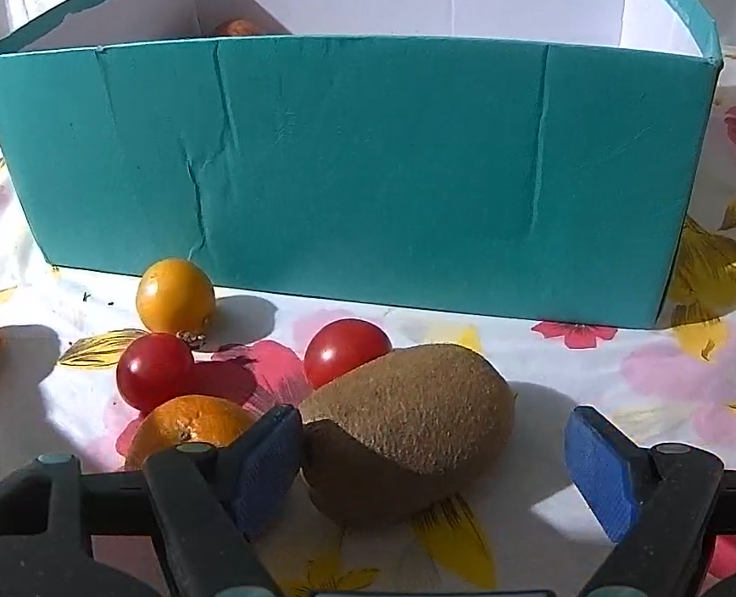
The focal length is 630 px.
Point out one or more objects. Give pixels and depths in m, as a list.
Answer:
- teal box [355,169]: 0.209 m
- kiwi [413,433]: 0.165 m

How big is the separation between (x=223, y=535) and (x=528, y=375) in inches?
6.49

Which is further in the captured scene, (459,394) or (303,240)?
(303,240)

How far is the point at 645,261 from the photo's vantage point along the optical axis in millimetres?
207

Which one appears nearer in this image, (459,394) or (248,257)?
(459,394)

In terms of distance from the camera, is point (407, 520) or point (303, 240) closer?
point (407, 520)

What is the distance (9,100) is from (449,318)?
0.204 metres

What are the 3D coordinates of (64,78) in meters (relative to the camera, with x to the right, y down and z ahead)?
(-0.117, -0.081, 0.209)

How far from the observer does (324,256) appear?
23.9 cm

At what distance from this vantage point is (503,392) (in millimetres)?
177

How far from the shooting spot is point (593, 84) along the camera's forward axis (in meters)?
0.170

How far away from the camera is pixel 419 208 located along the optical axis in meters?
0.214

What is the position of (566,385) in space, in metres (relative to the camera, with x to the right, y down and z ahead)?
(0.069, 0.031, 0.213)

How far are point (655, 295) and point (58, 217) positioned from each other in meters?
0.254

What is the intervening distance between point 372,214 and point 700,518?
0.548ft

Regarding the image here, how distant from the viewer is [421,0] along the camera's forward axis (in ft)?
1.173

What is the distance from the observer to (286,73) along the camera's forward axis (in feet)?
0.621

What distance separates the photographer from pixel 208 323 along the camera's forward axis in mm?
240
